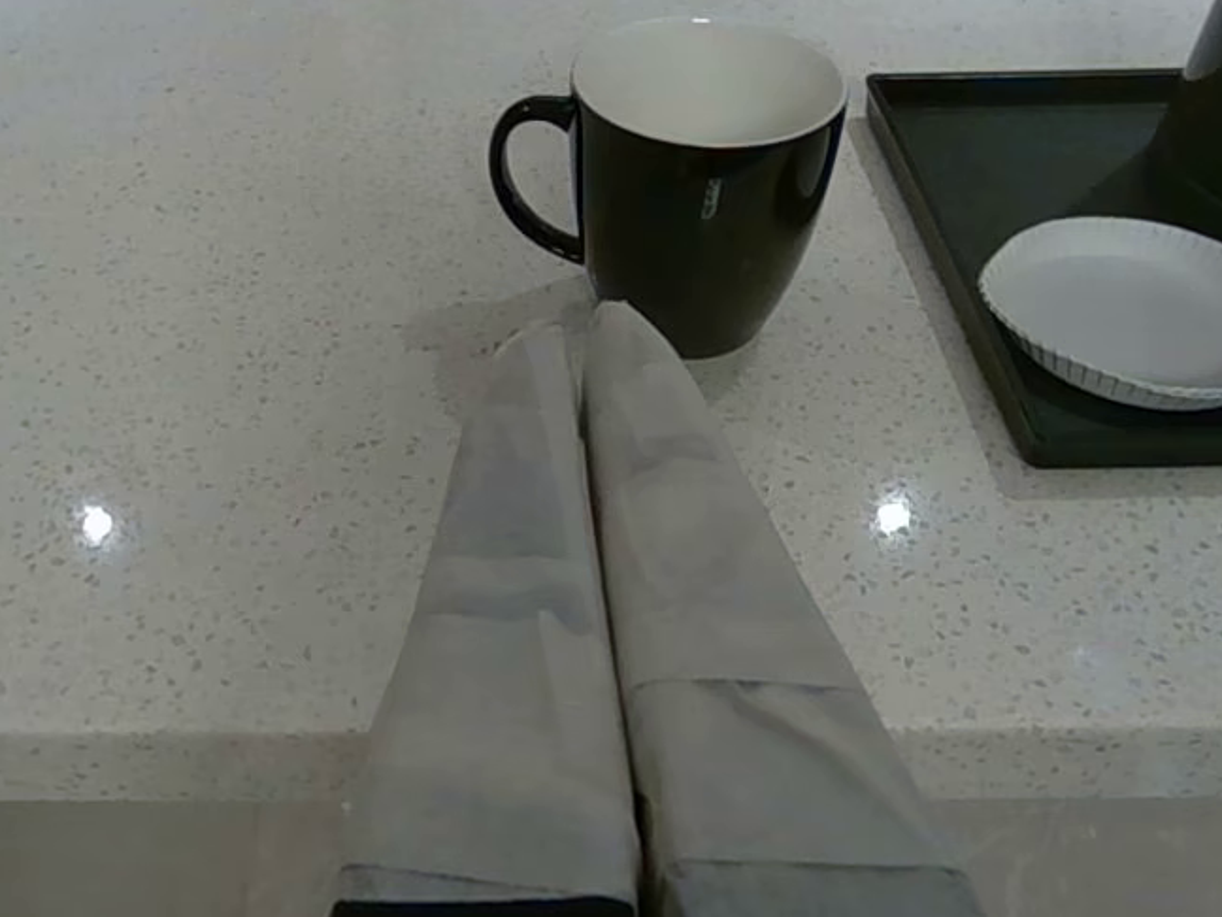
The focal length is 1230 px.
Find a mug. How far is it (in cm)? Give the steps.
Pixel: (700, 110)
Opposite edges: (590, 278), (766, 28)
Size in pixels = √((766 - 590)² + (278 - 28)²) = 306 px
True size ≈ 11.1 cm
Depth = focal length · true size / size in pixels = 1230 · 11.1 / 306 = 44.6 cm
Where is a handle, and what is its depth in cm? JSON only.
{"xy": [549, 106], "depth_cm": 42.7}
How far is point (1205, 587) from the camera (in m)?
0.376
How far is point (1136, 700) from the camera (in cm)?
34.8
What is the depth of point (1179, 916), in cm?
112.3
